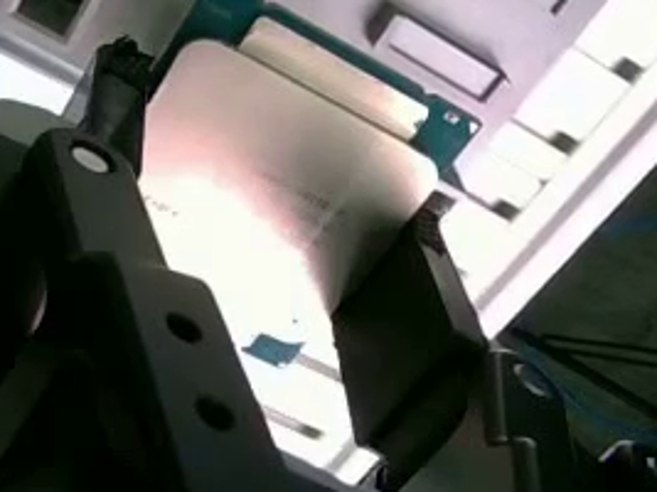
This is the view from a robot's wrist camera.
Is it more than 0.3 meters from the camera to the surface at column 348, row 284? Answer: nope
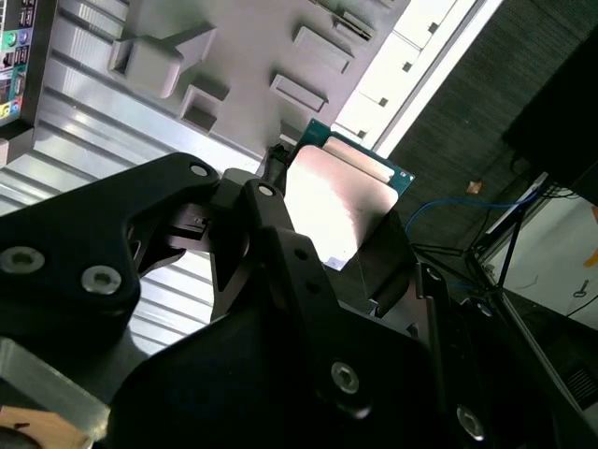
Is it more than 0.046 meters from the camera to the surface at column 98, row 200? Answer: yep
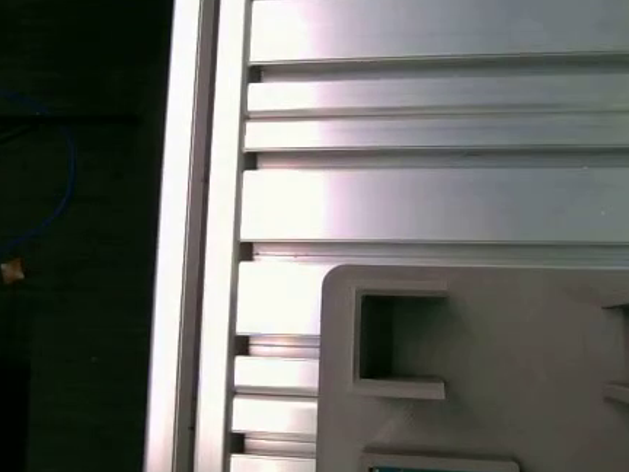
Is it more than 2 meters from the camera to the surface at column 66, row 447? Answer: nope
